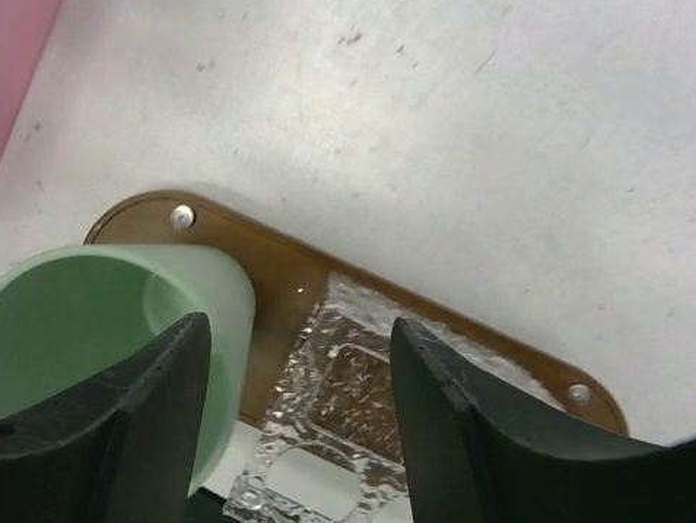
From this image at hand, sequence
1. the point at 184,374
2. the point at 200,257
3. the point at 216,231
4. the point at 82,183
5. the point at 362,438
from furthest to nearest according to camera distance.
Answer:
1. the point at 82,183
2. the point at 216,231
3. the point at 200,257
4. the point at 362,438
5. the point at 184,374

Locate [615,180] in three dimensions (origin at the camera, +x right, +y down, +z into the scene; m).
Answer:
(0.142, -0.043, 0.315)

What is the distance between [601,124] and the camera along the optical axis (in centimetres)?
31.1

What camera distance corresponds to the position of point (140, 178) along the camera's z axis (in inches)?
12.31

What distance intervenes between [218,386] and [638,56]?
0.274 metres

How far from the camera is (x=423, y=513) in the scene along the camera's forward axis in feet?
0.365

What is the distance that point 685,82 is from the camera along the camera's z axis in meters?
0.308

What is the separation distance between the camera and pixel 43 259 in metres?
0.162

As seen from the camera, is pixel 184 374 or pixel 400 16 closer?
pixel 184 374

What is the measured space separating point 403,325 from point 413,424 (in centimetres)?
2.5

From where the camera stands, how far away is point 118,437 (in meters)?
0.077

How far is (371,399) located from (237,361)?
6.6 centimetres

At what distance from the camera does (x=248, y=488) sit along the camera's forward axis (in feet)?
0.740

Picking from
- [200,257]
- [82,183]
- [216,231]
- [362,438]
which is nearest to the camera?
[362,438]

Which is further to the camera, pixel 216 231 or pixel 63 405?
pixel 216 231

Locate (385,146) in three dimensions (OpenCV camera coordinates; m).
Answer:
(0.020, -0.062, 0.311)

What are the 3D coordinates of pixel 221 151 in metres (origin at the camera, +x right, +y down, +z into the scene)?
(-0.070, -0.060, 0.311)

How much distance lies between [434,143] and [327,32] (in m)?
0.082

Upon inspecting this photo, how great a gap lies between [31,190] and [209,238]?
4.50 inches

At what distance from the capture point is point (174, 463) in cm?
11.0

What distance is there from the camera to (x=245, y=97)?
12.09 inches

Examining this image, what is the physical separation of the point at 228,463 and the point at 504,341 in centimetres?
17.4

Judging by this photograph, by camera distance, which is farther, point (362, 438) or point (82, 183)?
point (82, 183)
